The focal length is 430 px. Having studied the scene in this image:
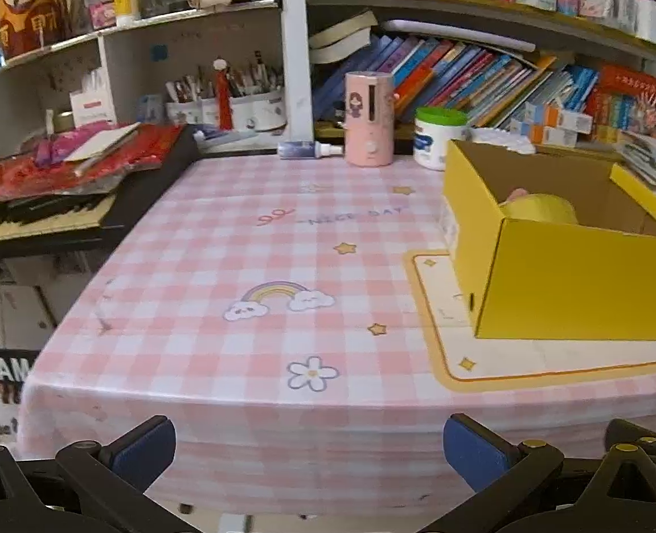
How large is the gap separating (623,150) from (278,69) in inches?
32.36

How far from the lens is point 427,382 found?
325 millimetres

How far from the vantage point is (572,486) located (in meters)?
0.076

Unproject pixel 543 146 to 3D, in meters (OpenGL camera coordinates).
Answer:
(0.462, 0.270, -0.810)

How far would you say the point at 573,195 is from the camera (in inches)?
19.63

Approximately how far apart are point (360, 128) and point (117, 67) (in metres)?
0.584

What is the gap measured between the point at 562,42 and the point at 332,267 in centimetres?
85.7

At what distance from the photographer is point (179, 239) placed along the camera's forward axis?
1.754 ft

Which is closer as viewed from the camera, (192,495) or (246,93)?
(192,495)

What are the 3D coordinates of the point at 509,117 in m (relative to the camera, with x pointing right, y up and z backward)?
(0.398, 0.335, -0.838)

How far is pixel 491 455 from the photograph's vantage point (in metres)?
0.100

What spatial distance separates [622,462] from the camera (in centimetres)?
7.2

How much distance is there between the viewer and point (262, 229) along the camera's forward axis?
0.546m

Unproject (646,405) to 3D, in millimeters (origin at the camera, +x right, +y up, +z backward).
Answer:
(304, -120, -303)

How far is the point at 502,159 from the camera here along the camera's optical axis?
48.6 cm

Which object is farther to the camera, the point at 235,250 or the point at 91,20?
the point at 91,20

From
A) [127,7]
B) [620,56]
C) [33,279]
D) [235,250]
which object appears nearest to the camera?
[235,250]

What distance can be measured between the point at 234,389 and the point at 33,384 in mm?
204

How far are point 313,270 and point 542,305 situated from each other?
0.787 feet

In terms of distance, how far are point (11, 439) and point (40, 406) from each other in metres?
1.064

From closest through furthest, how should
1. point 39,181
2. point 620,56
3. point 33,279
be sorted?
point 39,181
point 620,56
point 33,279

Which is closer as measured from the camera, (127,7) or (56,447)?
(56,447)

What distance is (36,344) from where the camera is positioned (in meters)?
1.177
